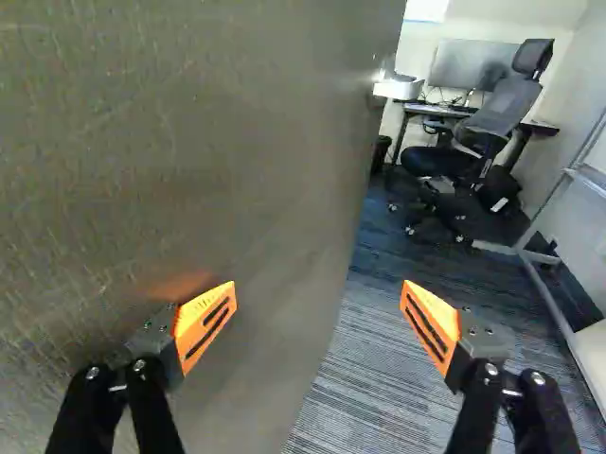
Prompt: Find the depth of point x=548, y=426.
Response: 7.9 centimetres.

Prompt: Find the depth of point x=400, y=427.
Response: 80.7 centimetres.

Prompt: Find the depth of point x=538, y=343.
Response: 108.6 centimetres.

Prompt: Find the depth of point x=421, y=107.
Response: 210.4 centimetres.

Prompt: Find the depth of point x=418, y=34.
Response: 209.8 centimetres.

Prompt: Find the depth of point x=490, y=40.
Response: 195.0 centimetres.

